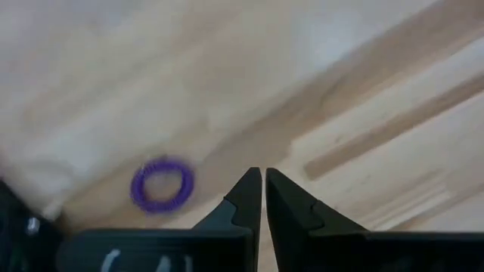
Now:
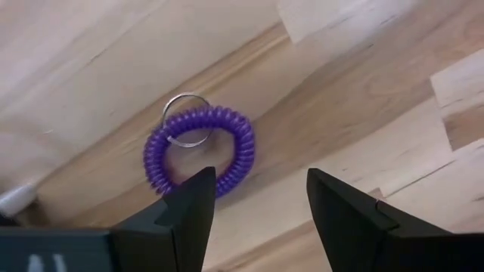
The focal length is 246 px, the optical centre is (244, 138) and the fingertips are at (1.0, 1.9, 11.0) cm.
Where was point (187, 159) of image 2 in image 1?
[155, 189]
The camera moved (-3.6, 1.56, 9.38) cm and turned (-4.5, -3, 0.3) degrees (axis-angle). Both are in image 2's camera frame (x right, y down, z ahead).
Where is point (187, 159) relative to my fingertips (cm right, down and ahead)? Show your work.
In image 1: (155, 189)
Lens distortion: small
With the camera's turn undone = (155, 189) rotated by (4.5, 3, -0.3) degrees = (171, 169)
Disparity in x = 171 - 187 = -16 px
Pixels from centre = 171 - 244 = -73 px
Depth = (focal length * move right - pixels from centre * move ahead) / disparity = (246 * (-3.6) - (-73) * 9.38) / (-16) = (-885.6 - (-684.74)) / (-16) = -200.86 / (-16) = 12.6 cm
Right of the camera = (x - centre x) * depth / focal length = (187 - 244) * 12.6 / 246 = -2.9 cm
Down from the camera = (y - centre y) * depth / focal length = (159 - 138) * 12.6 / 246 = 1.1 cm
Offset = (right, down, depth) - fingertips = (-2.9, 1.1, 12.6) - (1.0, 1.9, 11.0) = (-3.9, -0.8, 1.6) cm
Is that point where the fingertips would close? no
